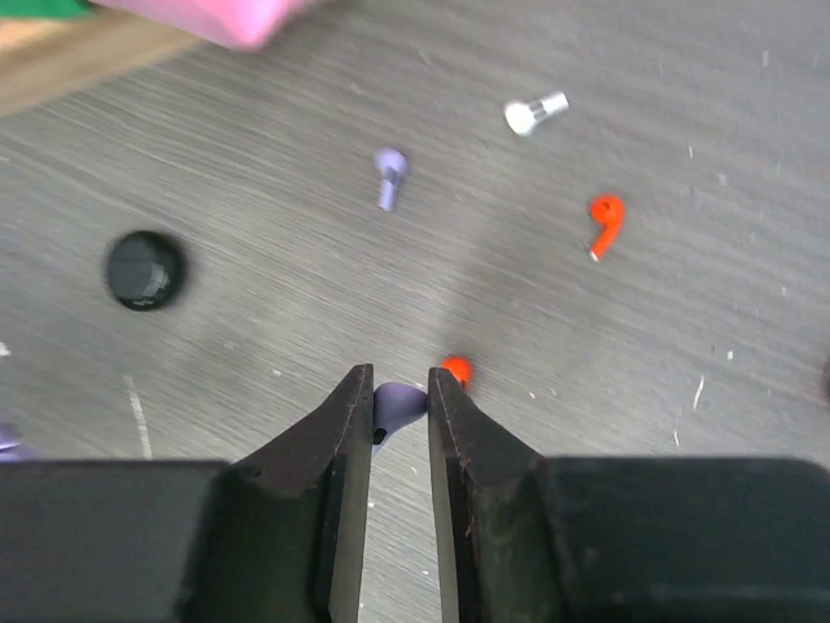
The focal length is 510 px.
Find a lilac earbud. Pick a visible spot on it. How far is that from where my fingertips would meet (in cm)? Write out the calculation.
Where the fingertips would meet: at (400, 378), depth ≈ 14.9 cm
Lilac earbud: at (393, 168), depth ≈ 27.9 cm
Forward = object depth - fingertip depth = 27.9 - 14.9 = 13.0 cm
Right of the fingertips ≈ -0.6 cm
Down from the fingertips ≈ -9.9 cm
Total distance = √(forward² + right² + down²) = √(13.0² + (-0.6)² + (-9.9)²) = 16.4 cm
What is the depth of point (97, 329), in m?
0.324
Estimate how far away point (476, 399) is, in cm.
28.5
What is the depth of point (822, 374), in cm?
25.5
